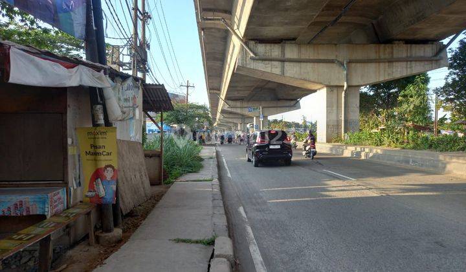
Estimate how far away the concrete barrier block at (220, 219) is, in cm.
635.2
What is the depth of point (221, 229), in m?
5.621
